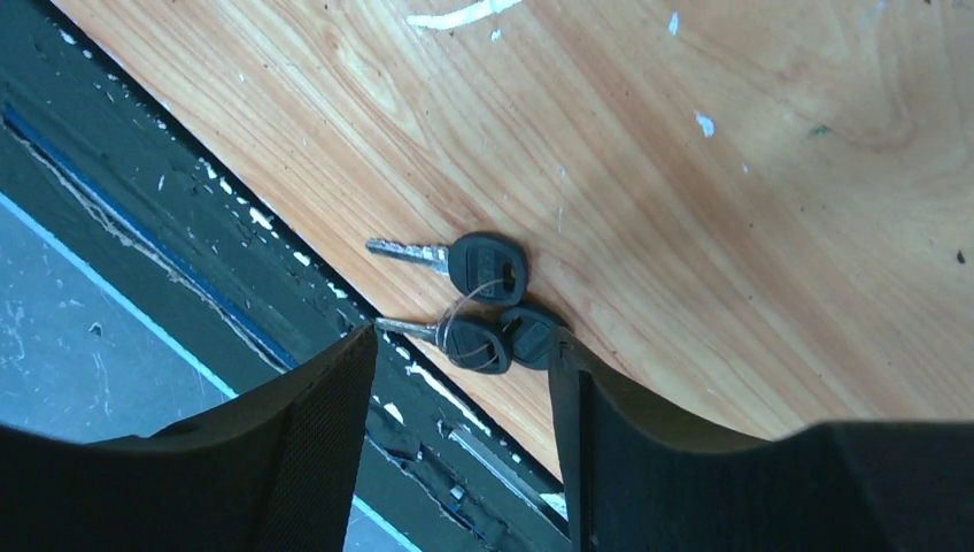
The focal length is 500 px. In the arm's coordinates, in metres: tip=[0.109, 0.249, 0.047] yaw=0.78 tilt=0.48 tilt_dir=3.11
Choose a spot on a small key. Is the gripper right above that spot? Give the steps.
Small key: at (485, 258)
Spot straight below the gripper: (493, 291)
Error right in the picture ~ -0.003 m
Error up in the picture ~ 0.013 m
Picture right, in the arm's axes = (cos(yaw), sin(yaw)) = (cos(0.78), sin(0.78)) = (0.711, 0.703)
Picture up, in the arm's axes = (-sin(yaw), cos(yaw)) = (-0.703, 0.711)
Move = error right * picture right + error up * picture up = -0.003 * (0.711, 0.703) + 0.013 * (-0.703, 0.711) = (-0.011, 0.007) m
New position = tip + move = (0.109, 0.249) + (-0.011, 0.007) = (0.098, 0.256) m
Distance to move = sqrt((-0.011)**2 + 0.007**2) = 0.013 m
Lined up (within 0.02 m)? 0.013 < 0.02, so yes
